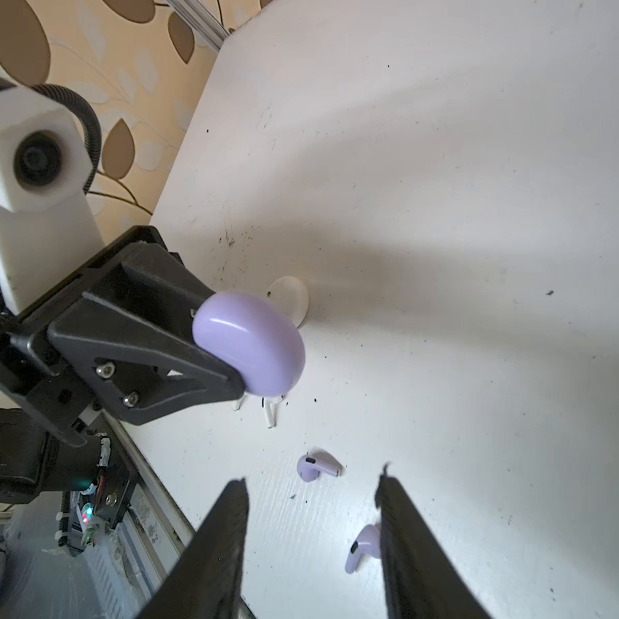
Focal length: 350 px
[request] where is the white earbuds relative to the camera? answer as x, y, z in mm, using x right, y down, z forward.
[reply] [-34, 86, 288]
